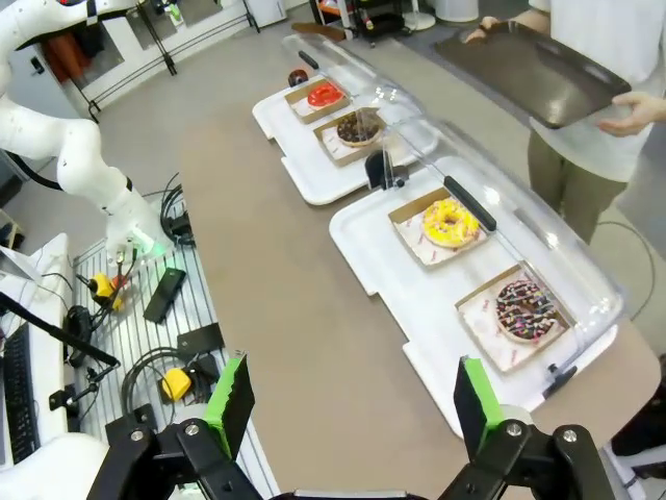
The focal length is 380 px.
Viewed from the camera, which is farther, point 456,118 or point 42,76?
point 42,76

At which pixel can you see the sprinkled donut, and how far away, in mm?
(526, 308), 496 mm

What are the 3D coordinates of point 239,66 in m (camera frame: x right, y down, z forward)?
(-0.850, -1.738, 3.044)

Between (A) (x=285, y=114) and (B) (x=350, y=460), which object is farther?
(A) (x=285, y=114)

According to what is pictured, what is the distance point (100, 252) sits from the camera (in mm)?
1038

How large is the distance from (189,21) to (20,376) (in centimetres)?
382.3

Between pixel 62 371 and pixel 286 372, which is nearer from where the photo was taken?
pixel 286 372

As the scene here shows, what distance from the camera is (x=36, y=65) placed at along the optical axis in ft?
8.315

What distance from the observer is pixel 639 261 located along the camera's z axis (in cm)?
136.1

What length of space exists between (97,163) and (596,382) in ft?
3.537

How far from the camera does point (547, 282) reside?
0.352m

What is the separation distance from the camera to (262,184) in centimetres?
81.2

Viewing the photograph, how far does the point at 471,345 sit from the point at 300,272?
12.45 inches

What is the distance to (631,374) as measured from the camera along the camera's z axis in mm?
424

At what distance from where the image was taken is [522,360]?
0.483 metres

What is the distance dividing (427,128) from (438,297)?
0.861 feet

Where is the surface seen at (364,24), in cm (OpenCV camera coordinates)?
(25.1, -191.4, 268.0)

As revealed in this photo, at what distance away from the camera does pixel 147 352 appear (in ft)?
2.690
